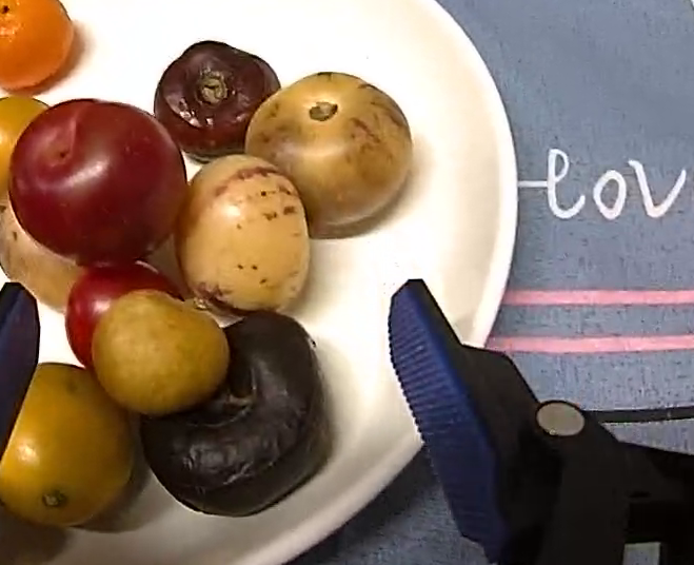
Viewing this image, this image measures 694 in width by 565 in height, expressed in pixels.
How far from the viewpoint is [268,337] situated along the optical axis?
0.14 meters

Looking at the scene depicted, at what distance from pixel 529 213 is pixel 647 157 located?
0.04 metres

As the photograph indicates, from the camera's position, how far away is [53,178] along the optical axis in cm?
12.5

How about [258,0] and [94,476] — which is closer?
[94,476]

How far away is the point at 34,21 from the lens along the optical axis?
0.685 ft

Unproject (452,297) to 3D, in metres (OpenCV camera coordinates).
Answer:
(0.025, 0.004, 0.153)

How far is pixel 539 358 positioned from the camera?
16.5 cm

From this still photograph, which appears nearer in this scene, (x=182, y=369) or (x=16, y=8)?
(x=182, y=369)

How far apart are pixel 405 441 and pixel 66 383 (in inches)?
2.87

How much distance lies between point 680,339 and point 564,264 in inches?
1.60

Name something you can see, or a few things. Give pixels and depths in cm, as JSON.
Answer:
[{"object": "red plum", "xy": [97, 178], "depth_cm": 12.5}]

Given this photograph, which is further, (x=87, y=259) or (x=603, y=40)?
(x=603, y=40)

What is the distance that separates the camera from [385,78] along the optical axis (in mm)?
206

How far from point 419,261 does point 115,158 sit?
0.08m

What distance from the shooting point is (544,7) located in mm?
225

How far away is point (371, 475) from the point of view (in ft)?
0.41

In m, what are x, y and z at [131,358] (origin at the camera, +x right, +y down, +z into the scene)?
(-0.042, 0.016, 0.124)

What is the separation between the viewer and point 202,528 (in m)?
0.14
